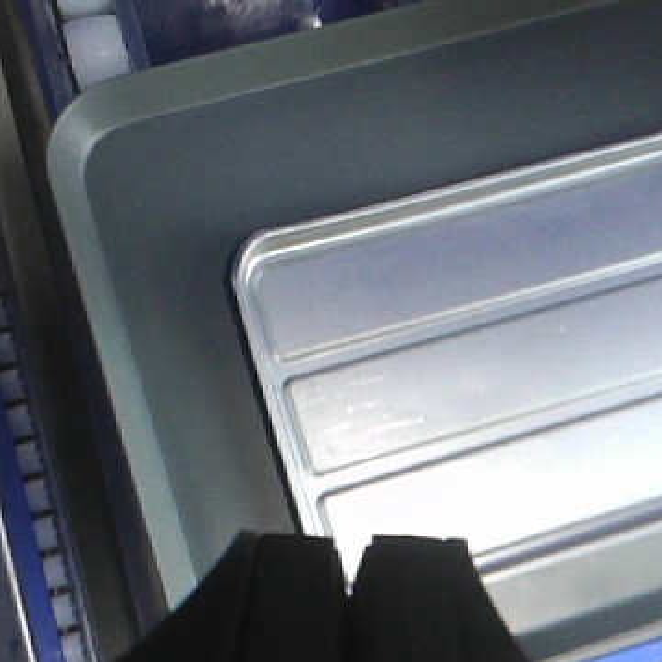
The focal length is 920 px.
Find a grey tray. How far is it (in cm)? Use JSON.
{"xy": [527, 361], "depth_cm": 33.5}
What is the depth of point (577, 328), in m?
0.34
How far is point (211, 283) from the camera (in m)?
0.33
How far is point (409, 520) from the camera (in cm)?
31.3
